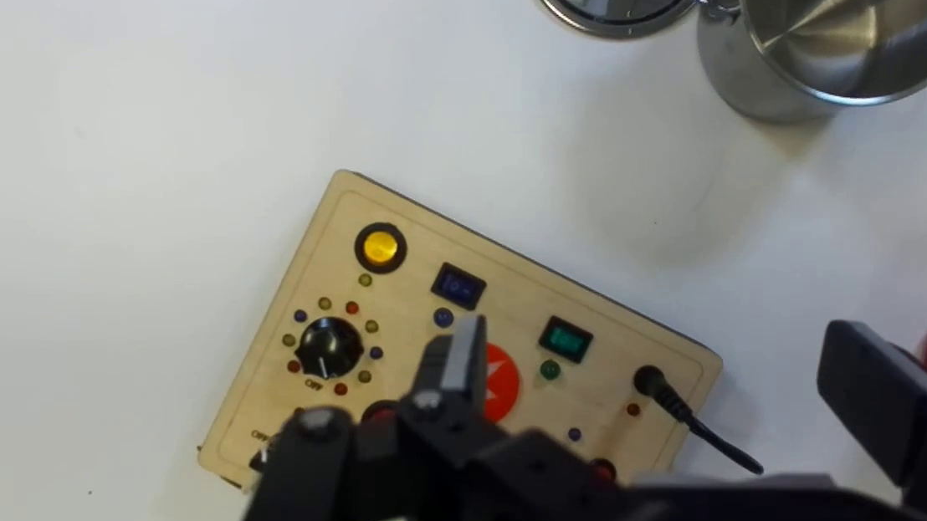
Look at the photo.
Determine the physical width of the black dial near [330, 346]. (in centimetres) 2.7 cm
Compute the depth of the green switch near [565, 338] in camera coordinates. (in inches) 10.7 in
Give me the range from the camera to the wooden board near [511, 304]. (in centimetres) 27.3 cm
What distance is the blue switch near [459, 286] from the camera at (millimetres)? 271 mm
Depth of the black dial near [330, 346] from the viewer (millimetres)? 263 mm
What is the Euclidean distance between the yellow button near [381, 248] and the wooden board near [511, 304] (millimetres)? 62 mm
